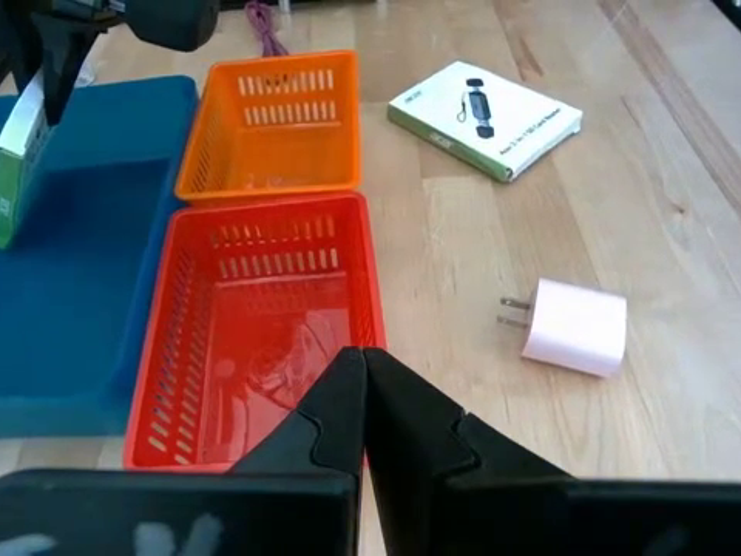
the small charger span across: 4 centimeters
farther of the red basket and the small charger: the red basket
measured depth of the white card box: 28 centimeters
